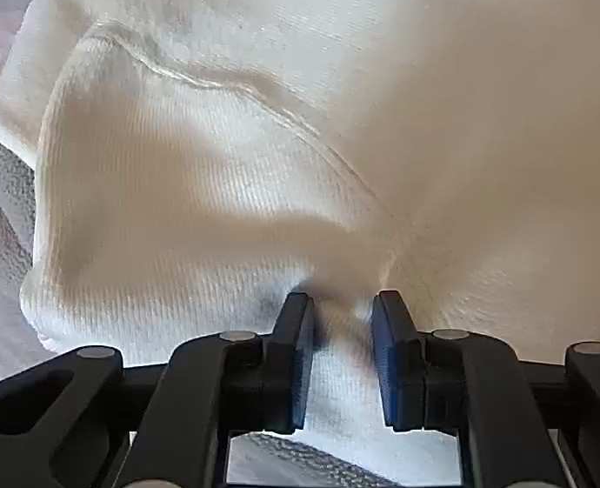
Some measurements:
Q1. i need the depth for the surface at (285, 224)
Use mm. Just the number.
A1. 161

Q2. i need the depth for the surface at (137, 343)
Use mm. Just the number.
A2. 145

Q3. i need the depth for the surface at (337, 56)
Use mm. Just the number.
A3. 190

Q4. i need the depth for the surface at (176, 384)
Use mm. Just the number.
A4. 87

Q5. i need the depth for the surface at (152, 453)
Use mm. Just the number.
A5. 71

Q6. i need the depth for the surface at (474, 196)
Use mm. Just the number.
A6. 175

